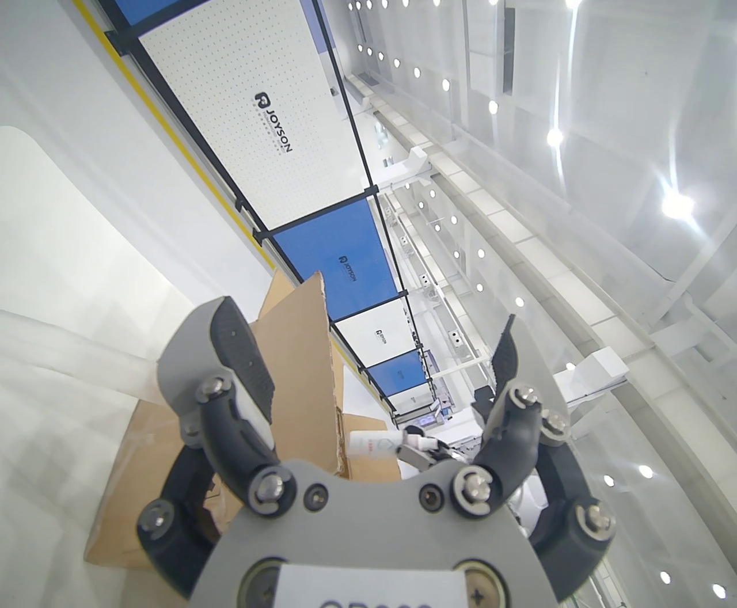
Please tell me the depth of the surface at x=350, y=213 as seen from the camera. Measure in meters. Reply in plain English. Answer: Depth: 2.52 m.
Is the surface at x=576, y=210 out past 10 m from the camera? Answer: no
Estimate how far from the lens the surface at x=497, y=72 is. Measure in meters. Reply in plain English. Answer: Approximately 6.79 m.
